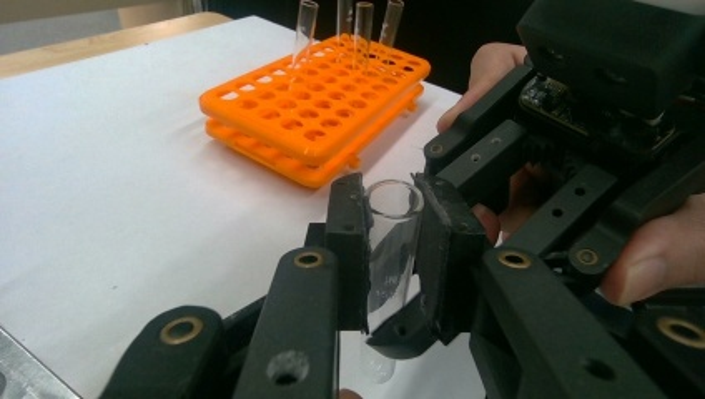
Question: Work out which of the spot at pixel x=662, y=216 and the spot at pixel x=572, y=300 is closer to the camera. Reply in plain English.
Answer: Closer: the spot at pixel x=572, y=300

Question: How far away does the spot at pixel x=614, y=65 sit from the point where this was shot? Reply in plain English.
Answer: Its depth is about 92 mm.

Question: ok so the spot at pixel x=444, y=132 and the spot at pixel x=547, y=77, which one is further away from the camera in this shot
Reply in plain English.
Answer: The spot at pixel x=444, y=132 lies farther out.

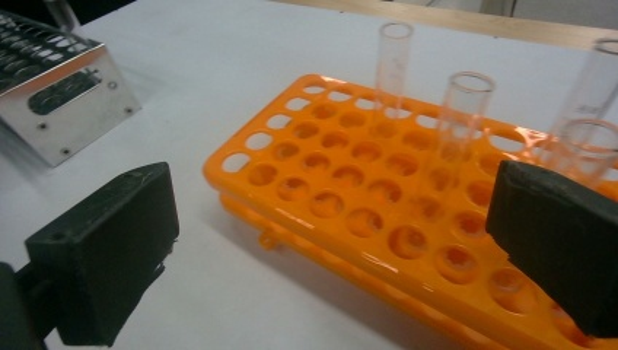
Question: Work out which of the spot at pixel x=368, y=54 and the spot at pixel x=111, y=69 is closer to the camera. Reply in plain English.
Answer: Closer: the spot at pixel x=111, y=69

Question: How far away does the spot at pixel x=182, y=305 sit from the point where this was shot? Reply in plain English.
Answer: Its depth is about 192 mm.

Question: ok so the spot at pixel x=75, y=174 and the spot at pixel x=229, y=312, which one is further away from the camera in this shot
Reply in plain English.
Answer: The spot at pixel x=75, y=174 lies farther out.

